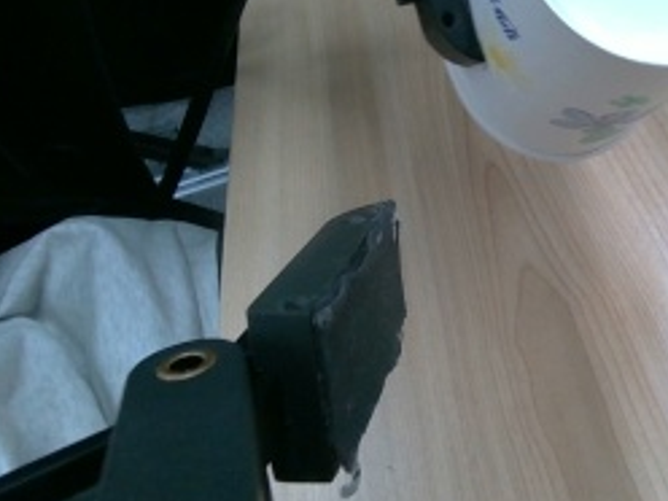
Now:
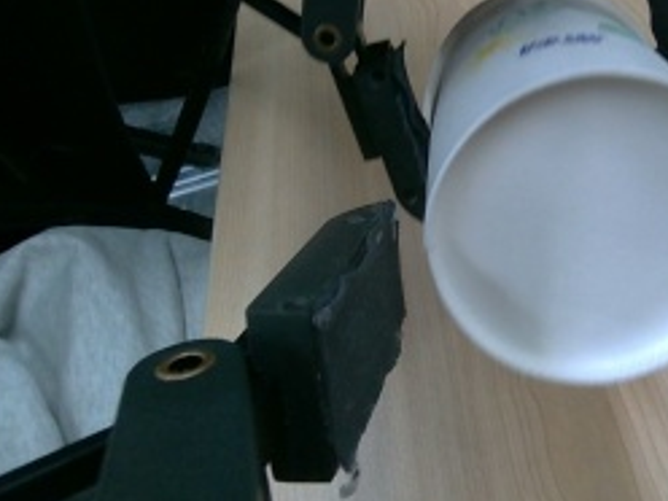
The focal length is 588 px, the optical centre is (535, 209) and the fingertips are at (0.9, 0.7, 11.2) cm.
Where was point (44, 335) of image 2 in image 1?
[70, 313]
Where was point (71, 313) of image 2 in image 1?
[95, 291]
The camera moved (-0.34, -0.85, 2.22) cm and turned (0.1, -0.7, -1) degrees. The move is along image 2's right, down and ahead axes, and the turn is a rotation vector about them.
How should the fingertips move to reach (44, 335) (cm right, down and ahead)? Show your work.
Match in image 1: (70, 313)
Lens distortion: small
Corrected for the turn = (70, 313) rotated by (-0.1, 0.7, 1) degrees = (80, 305)
Shift in x = 80 - 44 = 36 px
Pixels from centre = 80 - 535 = -455 px
Depth = (focal length * move right - pixels from centre * move ahead) / shift = (588 * (-0.34) - (-455) * 2.22) / 36 = (-199.92 - (-1010.1)) / 36 = 810.18 / 36 = 22.5 cm
Right of the camera ≈ -19.0 cm
Down from the camera ≈ 4.9 cm
Offset = (right, down, depth) - fingertips = (-19.0, 4.9, 22.5) - (0.9, 0.7, 11.2) = (-19.9, 4.2, 11.3) cm
Is that point where the fingertips would close? no
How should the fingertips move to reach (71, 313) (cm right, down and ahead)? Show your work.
Match in image 1: (95, 291)
Lens distortion: small
Corrected for the turn = (95, 291) rotated by (-0.1, 0.7, 1) degrees = (105, 284)
Shift in x = 105 - 71 = 34 px
Pixels from centre = 105 - 535 = -430 px
Depth = (focal length * move right - pixels from centre * move ahead) / shift = (588 * (-0.34) - (-430) * 2.22) / 34 = (-199.92 - (-954.6)) / 34 = 754.68 / 34 = 22.2 cm
Right of the camera ≈ -17.7 cm
Down from the camera ≈ 4.0 cm
Offset = (right, down, depth) - fingertips = (-17.7, 4.0, 22.2) - (0.9, 0.7, 11.2) = (-18.6, 3.3, 11.0) cm
Is that point where the fingertips would close? no
